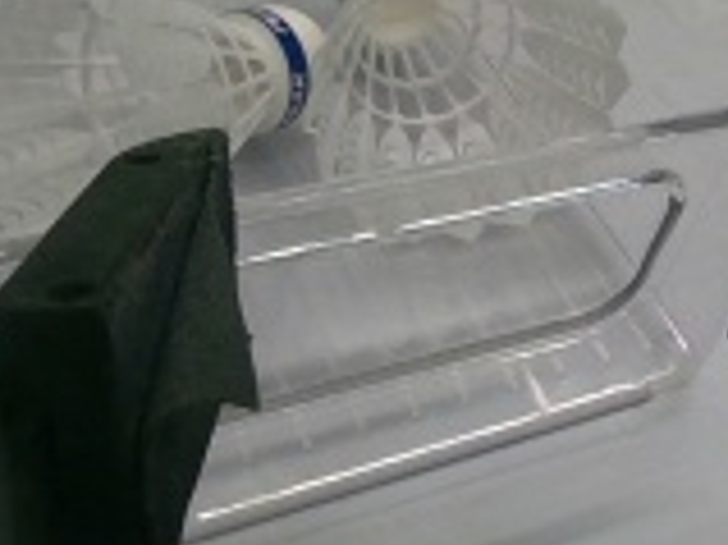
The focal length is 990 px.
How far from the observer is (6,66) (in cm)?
18.9

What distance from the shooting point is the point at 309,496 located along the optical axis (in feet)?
0.533

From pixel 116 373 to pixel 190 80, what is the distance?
116mm

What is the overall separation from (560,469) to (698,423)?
0.103 feet

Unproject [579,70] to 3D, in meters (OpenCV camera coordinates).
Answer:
(0.044, -0.041, 0.197)

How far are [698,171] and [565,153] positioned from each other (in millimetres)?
26

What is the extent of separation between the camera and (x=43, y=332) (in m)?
0.077

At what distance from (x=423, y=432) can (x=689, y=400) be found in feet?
0.180

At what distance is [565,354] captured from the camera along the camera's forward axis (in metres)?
0.190

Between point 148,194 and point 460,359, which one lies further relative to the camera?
point 460,359

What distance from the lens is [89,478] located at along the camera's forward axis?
8.1 centimetres

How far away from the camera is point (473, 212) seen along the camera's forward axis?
0.120m

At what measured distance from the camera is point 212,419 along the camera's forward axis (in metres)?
0.099

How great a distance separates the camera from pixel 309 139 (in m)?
0.223

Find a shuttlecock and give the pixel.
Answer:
(446, 52)

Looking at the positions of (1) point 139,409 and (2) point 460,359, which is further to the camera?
(2) point 460,359

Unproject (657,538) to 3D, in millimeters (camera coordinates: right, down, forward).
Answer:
(51, 46, 168)
